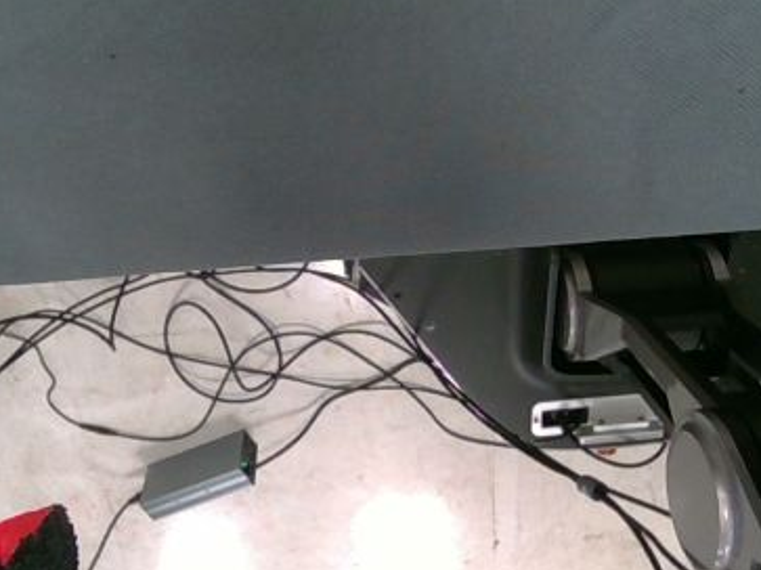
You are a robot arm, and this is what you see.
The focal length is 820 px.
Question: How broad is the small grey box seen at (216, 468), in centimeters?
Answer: Approximately 10.0 centimeters

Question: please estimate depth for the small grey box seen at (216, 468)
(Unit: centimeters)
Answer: Approximately 139.7 centimeters

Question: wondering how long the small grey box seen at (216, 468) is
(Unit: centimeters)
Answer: Approximately 22.0 centimeters

